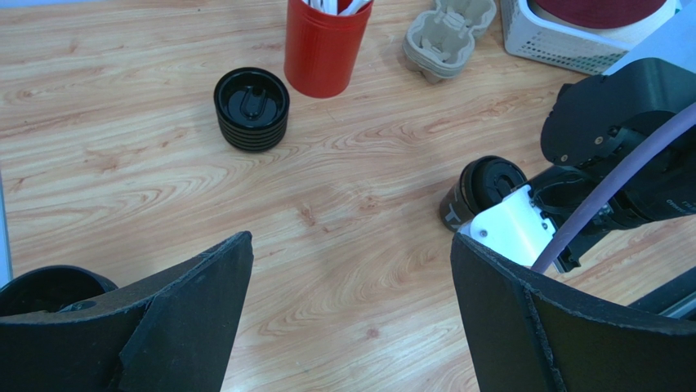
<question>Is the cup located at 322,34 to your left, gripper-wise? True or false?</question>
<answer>true</answer>
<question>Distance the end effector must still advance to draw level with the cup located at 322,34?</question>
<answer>Along the tool axis, the cup located at 322,34 sits beyond the tool tip by 348 mm.</answer>
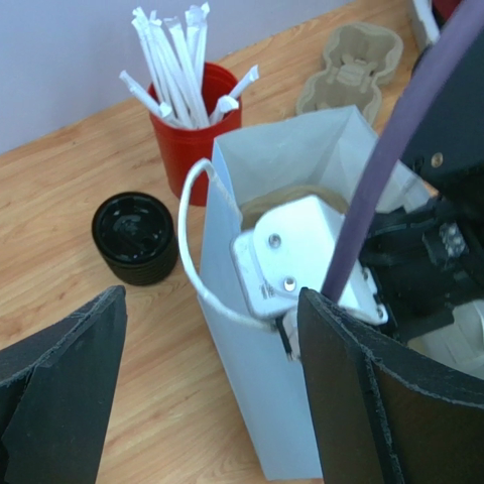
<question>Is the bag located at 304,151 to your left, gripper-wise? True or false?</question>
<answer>false</answer>
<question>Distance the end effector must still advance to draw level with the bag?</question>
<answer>Along the tool axis, the bag sits beyond the tool tip by 185 mm.</answer>
